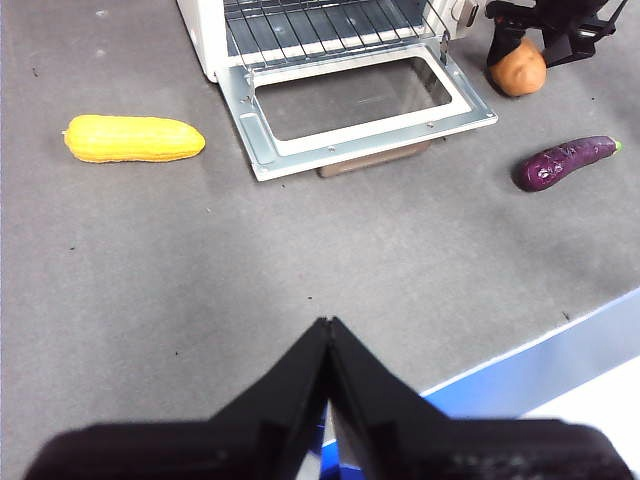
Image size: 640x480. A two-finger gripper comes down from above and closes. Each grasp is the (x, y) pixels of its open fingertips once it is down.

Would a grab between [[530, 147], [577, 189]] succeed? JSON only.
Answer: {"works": true}

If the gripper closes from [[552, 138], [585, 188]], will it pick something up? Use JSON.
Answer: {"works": true}

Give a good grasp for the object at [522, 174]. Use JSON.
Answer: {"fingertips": [[540, 142], [589, 186]]}

